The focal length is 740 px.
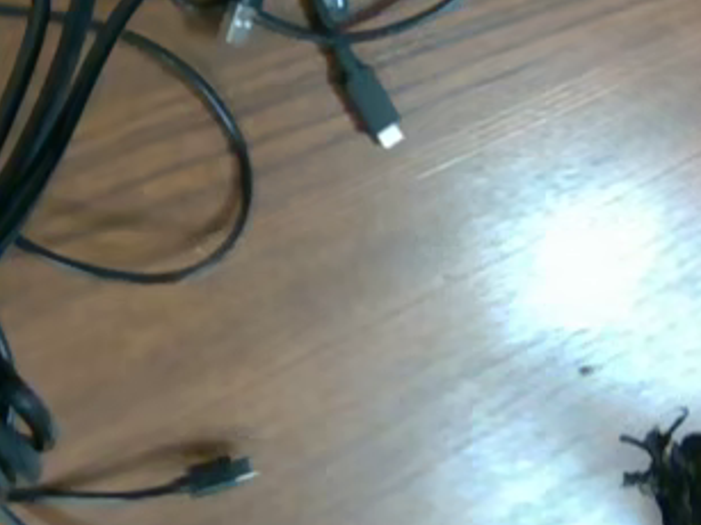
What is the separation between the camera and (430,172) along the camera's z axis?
27.8 centimetres

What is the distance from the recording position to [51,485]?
0.801ft

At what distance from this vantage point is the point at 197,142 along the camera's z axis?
0.793ft

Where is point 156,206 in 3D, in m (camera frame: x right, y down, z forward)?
(-0.064, -0.018, 0.240)

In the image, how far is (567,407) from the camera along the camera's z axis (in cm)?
32.5

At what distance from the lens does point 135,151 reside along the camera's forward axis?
0.235 meters

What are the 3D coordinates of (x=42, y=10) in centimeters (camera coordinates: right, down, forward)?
(-9.2, -7.5, 21.3)

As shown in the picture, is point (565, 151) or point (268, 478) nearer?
point (268, 478)

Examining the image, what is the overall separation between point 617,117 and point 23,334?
241mm

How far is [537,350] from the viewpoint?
0.313 metres

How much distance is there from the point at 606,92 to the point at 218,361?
0.618 ft

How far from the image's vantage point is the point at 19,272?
0.228 meters

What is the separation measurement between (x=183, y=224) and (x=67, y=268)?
39 mm

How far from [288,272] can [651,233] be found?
166 mm

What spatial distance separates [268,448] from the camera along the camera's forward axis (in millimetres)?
273

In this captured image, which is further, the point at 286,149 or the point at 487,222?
the point at 487,222

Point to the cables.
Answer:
(53, 65)

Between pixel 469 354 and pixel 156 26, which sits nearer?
pixel 156 26
